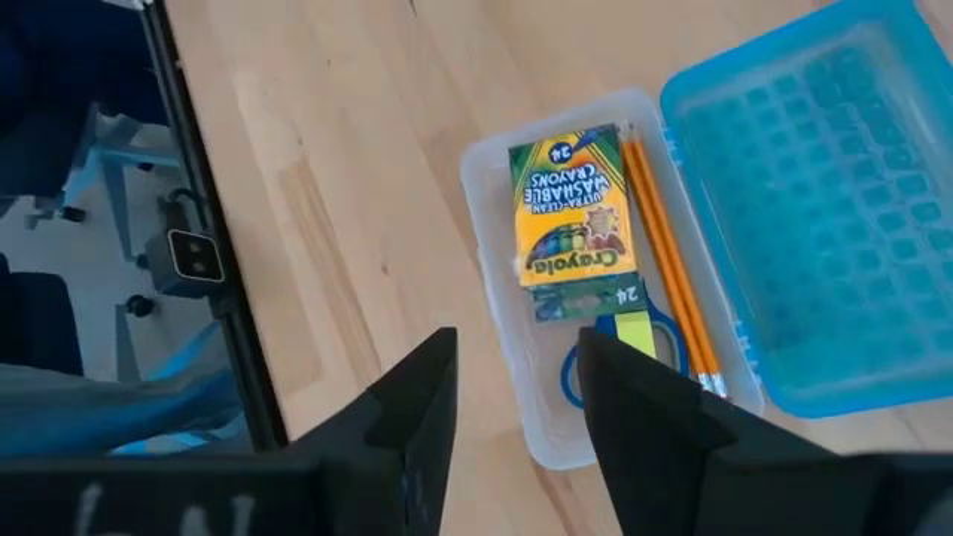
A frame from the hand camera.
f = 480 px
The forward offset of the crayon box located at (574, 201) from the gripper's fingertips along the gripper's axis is 7.9 inches.
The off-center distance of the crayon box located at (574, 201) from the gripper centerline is 2.1 inches right.
